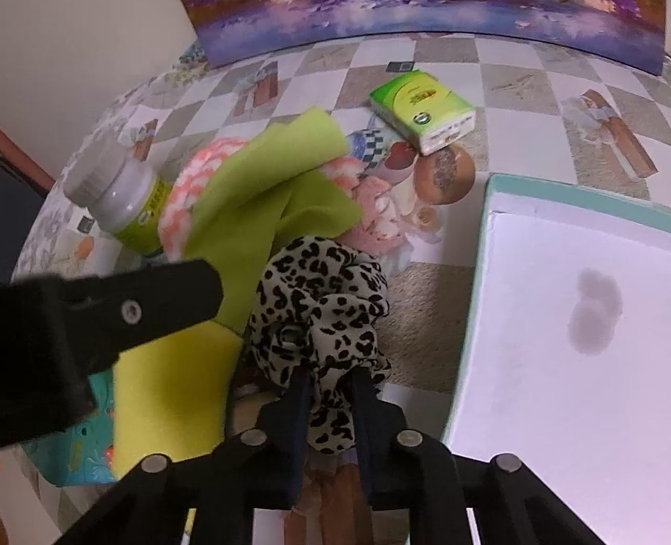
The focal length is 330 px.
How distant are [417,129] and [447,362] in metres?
0.137

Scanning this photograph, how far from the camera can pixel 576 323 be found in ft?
0.421

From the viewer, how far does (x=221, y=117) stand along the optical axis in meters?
0.303

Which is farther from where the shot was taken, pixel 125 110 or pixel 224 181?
pixel 125 110

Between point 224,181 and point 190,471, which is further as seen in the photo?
point 224,181

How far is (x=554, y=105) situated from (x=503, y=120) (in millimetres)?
54

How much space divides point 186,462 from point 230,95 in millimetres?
370

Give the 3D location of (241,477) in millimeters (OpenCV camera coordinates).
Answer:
(-20, 45, 59)

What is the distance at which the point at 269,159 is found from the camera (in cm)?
15.9

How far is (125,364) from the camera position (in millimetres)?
122

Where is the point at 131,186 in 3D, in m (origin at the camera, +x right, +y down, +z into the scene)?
(-0.132, -0.058, 0.177)

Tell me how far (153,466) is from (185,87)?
481mm

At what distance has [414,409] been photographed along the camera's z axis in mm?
143

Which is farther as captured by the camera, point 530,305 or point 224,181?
point 224,181

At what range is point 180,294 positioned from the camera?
8.0 centimetres

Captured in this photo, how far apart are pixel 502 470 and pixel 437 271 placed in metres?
0.119

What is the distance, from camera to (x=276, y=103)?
11.04 inches

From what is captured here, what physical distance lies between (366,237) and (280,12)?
33.8cm

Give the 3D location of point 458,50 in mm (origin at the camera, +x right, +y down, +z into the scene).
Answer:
(119, -214, 242)

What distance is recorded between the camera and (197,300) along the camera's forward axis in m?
0.086

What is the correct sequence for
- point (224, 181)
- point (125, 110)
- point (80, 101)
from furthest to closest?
point (80, 101)
point (125, 110)
point (224, 181)

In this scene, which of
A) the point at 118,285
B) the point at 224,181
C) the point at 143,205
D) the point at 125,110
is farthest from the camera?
the point at 125,110

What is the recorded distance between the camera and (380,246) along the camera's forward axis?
156 millimetres
